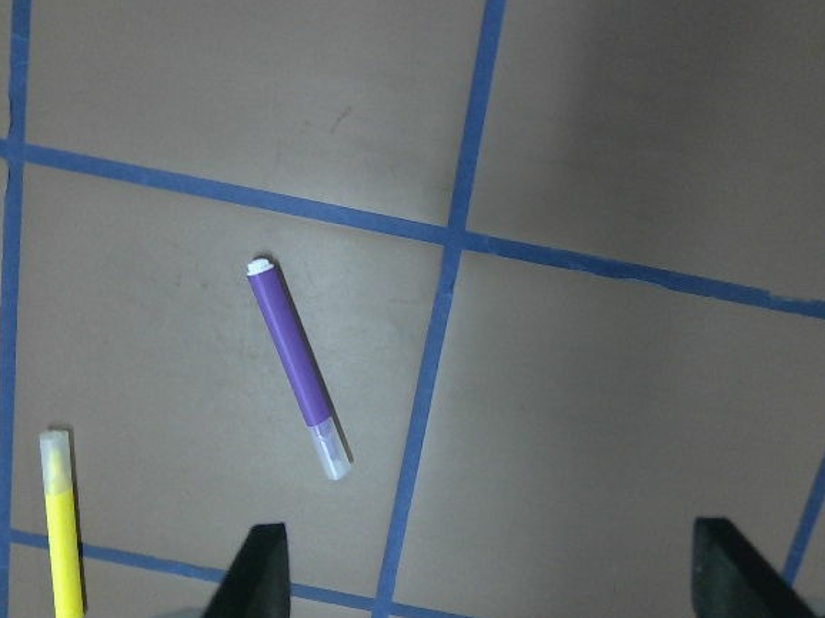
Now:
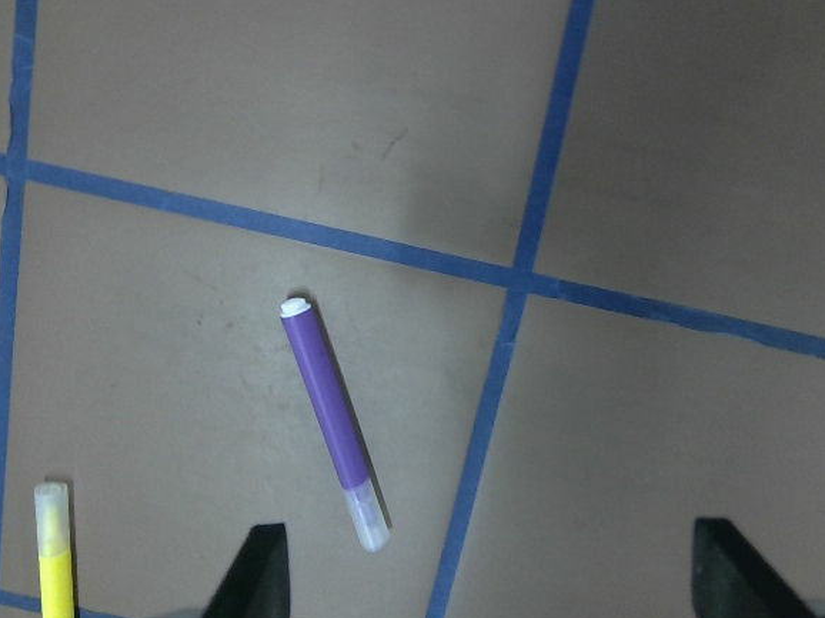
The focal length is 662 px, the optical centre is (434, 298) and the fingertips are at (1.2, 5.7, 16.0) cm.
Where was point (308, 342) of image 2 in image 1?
[272, 298]
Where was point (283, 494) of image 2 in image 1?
[257, 434]
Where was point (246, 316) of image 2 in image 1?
[218, 277]
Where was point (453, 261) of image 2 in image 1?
[396, 223]
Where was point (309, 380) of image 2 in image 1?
[274, 331]
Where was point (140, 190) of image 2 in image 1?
[124, 168]
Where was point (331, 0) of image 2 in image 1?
out of view
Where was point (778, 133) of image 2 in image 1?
[674, 101]
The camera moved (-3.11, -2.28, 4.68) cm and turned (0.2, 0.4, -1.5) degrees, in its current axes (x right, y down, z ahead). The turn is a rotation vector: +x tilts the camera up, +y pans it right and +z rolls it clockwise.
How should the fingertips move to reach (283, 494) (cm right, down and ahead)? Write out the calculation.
Same point in image 1: (257, 434)
Lens distortion: small
Without the rotation = (257, 434) rotated by (-0.2, -0.4, 1.5) degrees = (248, 432)
Disparity in y = 432 − 494 = -62 px
Pixels from centre = 432 − 298 = 134 px
Depth = (focal length × move down − pixels from centre × move ahead) / disparity = (662 × (-2.28) − 134 × 4.68) / (-62) = (-1509.36 − 627.12) / (-62) = -2136.48 / (-62) = 34.5 cm
Right of the camera = (x − centre x) × depth / focal length = (283 − 434) × 34.5 / 662 = -7.9 cm
Down from the camera = (y − centre y) × depth / focal length = (494 − 298) × 34.5 / 662 = 10.2 cm
Offset = (right, down, depth) − fingertips = (-7.9, 10.2, 34.5) − (1.2, 5.7, 16.0) = (-9.1, 4.5, 18.5) cm
Between the fingers? no
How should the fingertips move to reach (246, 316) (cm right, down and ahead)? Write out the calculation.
Same point in image 1: (218, 277)
Lens distortion: small
Without the rotation = (218, 277) rotated by (-0.2, -0.4, 1.5) degrees = (213, 274)
Disparity in y = 274 − 316 = -42 px
Pixels from centre = 274 − 298 = -24 px
Depth = (focal length × move down − pixels from centre × move ahead) / disparity = (662 × (-2.28) − (-24) × 4.68) / (-42) = (-1509.36 − (-112.32)) / (-42) = -1397.04 / (-42) = 33.3 cm
Right of the camera = (x − centre x) × depth / focal length = (246 − 434) × 33.3 / 662 = -9.5 cm
Down from the camera = (y − centre y) × depth / focal length = (316 − 298) × 33.3 / 662 = 0.9 cm
Offset = (right, down, depth) − fingertips = (-9.5, 0.9, 33.3) − (1.2, 5.7, 16.0) = (-10.7, -4.8, 17.3) cm
Between the fingers? no
